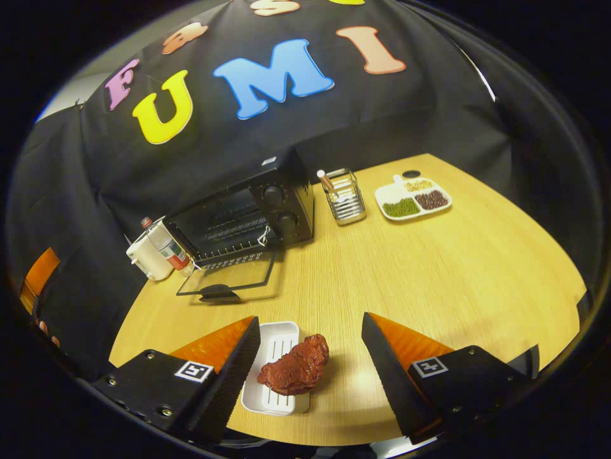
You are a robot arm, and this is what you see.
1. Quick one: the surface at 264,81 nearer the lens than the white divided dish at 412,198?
Nope.
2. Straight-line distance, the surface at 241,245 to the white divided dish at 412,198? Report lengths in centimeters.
39.6 centimetres.
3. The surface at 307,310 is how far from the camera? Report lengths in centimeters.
29.1 centimetres.
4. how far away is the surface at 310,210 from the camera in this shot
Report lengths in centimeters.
47.6 centimetres.
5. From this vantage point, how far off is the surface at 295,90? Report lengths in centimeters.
52.6 centimetres.
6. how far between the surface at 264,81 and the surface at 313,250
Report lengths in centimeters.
63.5 centimetres.
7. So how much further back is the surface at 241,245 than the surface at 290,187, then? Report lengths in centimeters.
6.9 centimetres.
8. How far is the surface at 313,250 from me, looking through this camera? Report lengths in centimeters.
41.5 centimetres.
